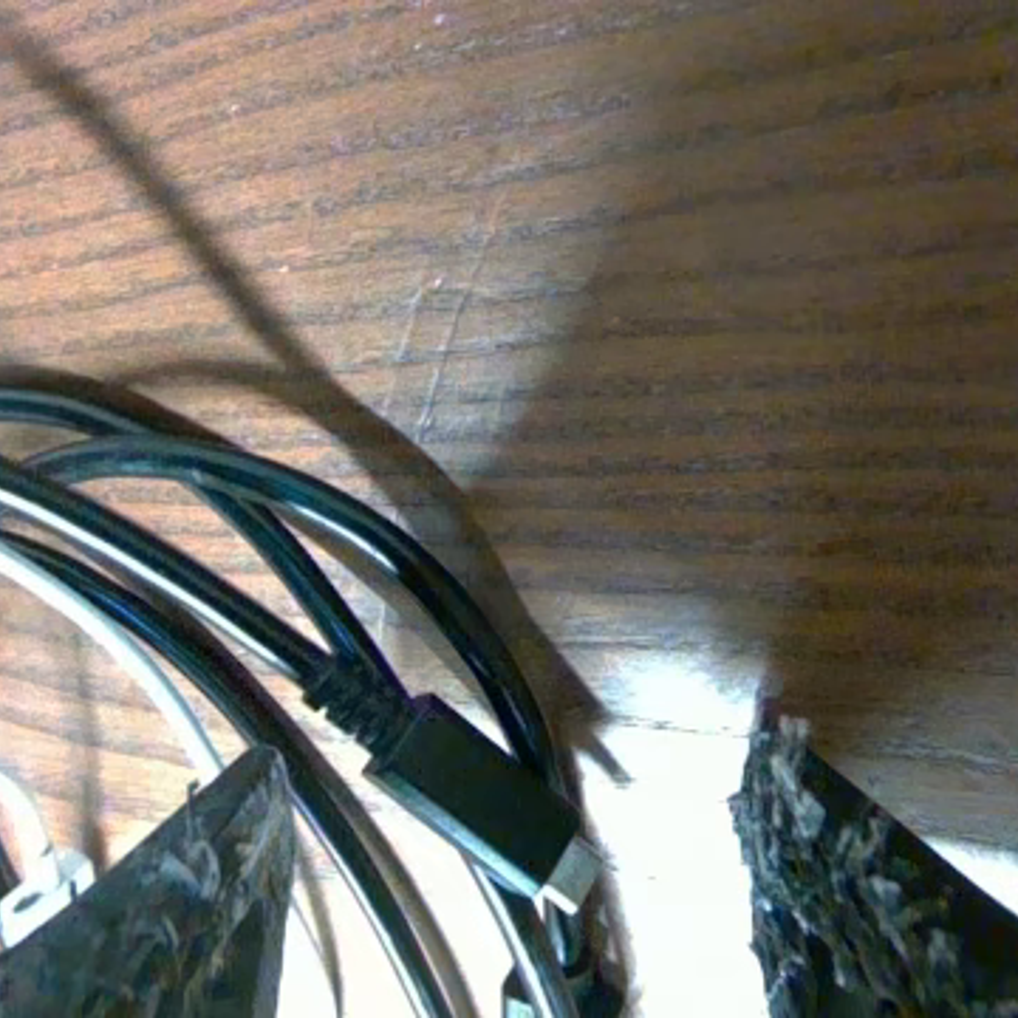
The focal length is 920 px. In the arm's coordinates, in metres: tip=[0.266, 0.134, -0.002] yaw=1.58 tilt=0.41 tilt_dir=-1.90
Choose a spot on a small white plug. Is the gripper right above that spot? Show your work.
Small white plug: pixel (32, 892)
Going straight down, the gripper lands at: (508, 831)
Error right in the picture: about -0.090 m
Error up in the picture: about -0.046 m
Picture right, in the arm's axes = (cos(yaw), sin(yaw)) = (cos(1.58), sin(1.58)) = (-0.009, 1.000)
Picture up, in the arm's axes = (-sin(yaw), cos(yaw)) = (-1.000, -0.009)
Move = error right * picture right + error up * picture up = -0.090 * (-0.009, 1.000) + (-0.046) * (-1.000, -0.009) = (0.047, -0.090) m
Goal = tip + move = (0.266, 0.134) + (0.047, -0.090) = (0.313, 0.044) m
Length of the move = sqrt(0.047^2 + (-0.090)^2) = 0.102 m
Lined up (within 0.02 m)? 0.102 >= 0.02, so no
